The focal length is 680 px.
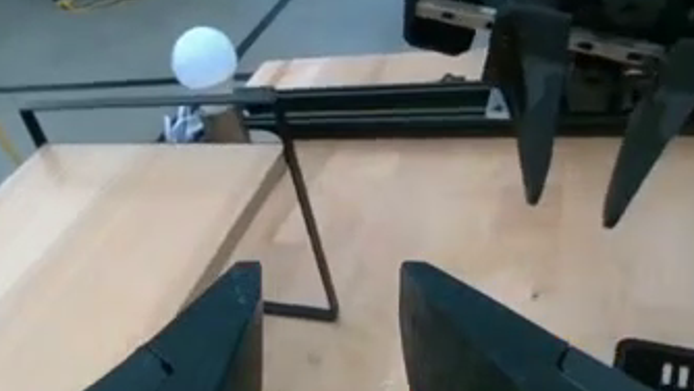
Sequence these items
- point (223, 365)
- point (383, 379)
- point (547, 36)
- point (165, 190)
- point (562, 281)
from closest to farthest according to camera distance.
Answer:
point (223, 365) < point (547, 36) < point (165, 190) < point (383, 379) < point (562, 281)

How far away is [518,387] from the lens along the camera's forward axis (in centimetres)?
7.0

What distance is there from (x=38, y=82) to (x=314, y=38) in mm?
1420

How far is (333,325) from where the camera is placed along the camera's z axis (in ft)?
1.584

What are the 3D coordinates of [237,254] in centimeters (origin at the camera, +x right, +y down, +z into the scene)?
(-9.4, 5.0, 56.7)

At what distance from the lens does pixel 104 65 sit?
3107mm

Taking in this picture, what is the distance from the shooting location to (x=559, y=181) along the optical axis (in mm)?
561

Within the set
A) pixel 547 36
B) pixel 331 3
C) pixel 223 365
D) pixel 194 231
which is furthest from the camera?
pixel 331 3

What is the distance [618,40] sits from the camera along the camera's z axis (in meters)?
0.294

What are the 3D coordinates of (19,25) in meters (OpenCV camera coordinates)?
(-2.066, -1.068, 3.986)

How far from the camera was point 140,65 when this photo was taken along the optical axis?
3008mm

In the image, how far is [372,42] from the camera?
271.8 centimetres

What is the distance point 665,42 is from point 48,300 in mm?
307

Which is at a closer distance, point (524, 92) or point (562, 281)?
point (524, 92)

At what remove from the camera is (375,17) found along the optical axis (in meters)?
2.908

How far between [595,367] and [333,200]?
1.729 feet

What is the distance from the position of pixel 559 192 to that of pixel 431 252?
4.58 inches

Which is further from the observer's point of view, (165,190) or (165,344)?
(165,190)

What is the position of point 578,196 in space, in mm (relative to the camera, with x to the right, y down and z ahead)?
(176, 0, 543)

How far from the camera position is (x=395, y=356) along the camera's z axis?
45.1 centimetres

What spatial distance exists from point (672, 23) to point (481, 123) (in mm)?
343

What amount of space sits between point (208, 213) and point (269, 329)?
6.17 inches

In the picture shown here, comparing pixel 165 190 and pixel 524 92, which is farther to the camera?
pixel 165 190
